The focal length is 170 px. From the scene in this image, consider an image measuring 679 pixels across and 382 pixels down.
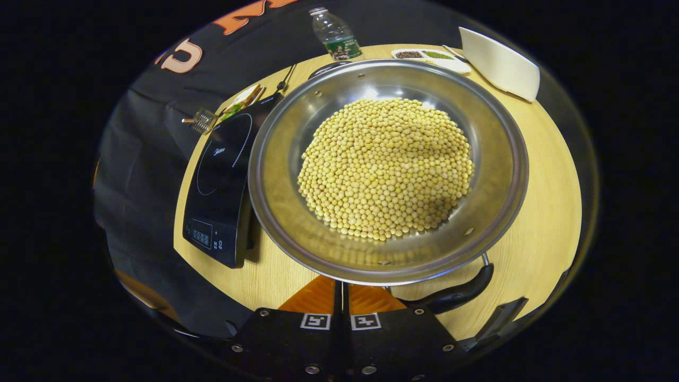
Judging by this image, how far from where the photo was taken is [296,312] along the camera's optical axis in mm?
63

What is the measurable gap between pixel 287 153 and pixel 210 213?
0.597ft

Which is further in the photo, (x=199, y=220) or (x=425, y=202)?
(x=199, y=220)

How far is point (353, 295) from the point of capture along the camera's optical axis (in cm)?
9.1

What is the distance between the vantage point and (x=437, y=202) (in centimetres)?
14.6

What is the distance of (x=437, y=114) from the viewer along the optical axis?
162mm

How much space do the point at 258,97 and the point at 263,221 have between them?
17.78 inches

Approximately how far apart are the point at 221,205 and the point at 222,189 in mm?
31

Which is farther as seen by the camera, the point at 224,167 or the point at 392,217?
the point at 224,167

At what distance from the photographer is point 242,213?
0.200 m

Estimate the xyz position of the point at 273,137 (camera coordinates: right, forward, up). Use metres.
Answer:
(-0.086, 0.193, 0.083)

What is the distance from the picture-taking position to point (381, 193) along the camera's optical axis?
0.552 feet

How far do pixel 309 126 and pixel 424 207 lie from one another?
0.619 ft

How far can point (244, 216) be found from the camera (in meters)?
0.204

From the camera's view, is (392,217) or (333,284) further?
(392,217)

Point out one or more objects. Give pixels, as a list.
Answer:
- light wooden table (547, 175)
- wide stainless-steel pot (286, 212)
- black glass induction cooktop (217, 175)

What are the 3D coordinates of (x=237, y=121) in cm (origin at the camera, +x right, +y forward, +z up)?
(-21.6, 27.6, 17.4)

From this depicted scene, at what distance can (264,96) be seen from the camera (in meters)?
0.378
